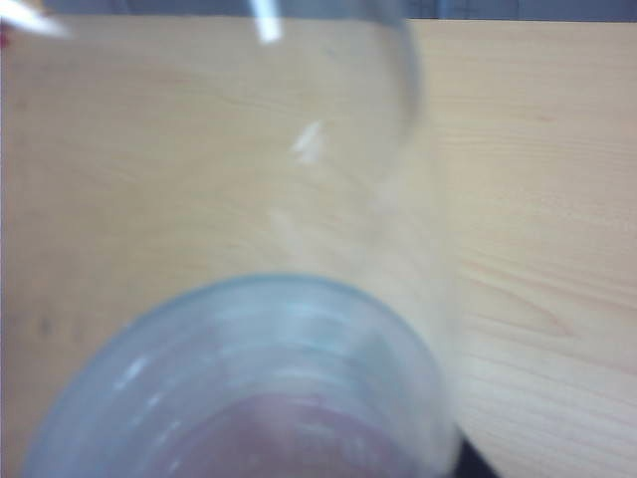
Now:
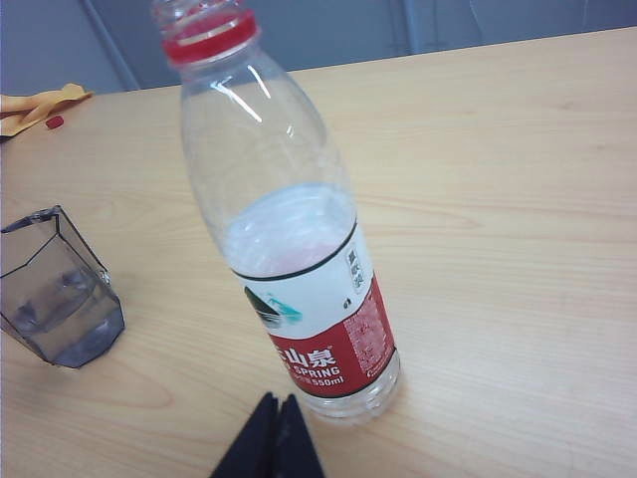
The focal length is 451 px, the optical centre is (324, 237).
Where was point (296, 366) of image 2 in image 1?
out of view
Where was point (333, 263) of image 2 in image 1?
out of view
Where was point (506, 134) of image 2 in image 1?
[603, 166]
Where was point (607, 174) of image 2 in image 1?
out of view
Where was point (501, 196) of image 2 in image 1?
[603, 279]
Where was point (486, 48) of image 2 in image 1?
[563, 26]
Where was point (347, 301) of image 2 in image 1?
out of view
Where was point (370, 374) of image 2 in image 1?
out of view
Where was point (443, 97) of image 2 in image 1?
[504, 88]
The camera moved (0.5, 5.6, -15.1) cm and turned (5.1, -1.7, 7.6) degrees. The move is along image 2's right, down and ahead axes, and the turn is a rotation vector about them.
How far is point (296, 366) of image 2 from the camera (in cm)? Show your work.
In image 1: out of view, so can't triangulate
Estimated depth ≈ 22.3 cm
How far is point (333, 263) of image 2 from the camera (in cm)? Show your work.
In image 1: out of view, so can't triangulate
Estimated depth ≈ 18.3 cm
